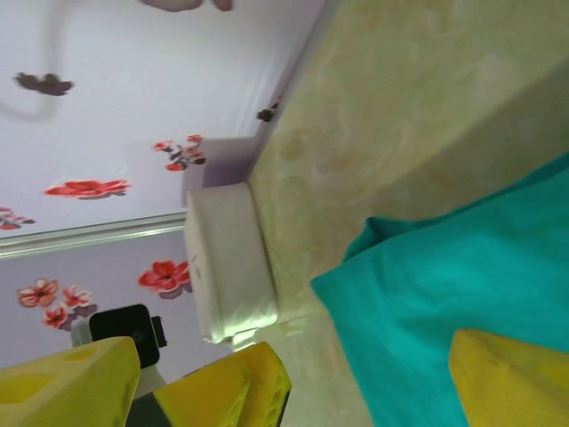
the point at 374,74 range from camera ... 22 cm.
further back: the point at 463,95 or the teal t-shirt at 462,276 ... The point at 463,95.
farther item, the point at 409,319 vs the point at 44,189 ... The point at 44,189.
